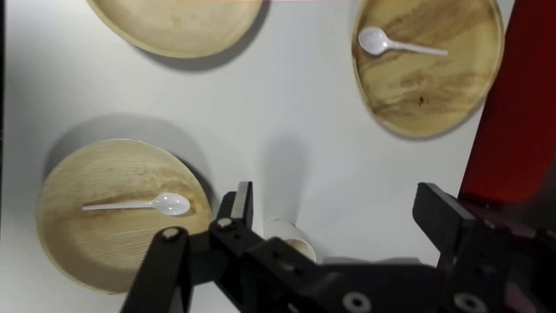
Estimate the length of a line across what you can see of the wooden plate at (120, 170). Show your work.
Real span ≈ 23.9 cm
Opposite edges: (50, 260), (178, 160)
Span in the image = √((178 - 50)² + (260 - 160)²) = 162 px
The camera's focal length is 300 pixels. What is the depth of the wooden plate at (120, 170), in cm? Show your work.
Distance from the camera = focal length × real span / span in the image = 300 × 23.9 / 162 = 44.3 cm
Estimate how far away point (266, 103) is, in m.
0.472
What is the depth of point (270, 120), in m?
0.477
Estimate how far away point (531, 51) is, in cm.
58.6
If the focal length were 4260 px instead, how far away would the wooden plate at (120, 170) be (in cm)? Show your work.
Distance from the camera = focal length × real span / span in the image = 4260 × 23.9 / 162 = 628.5 cm
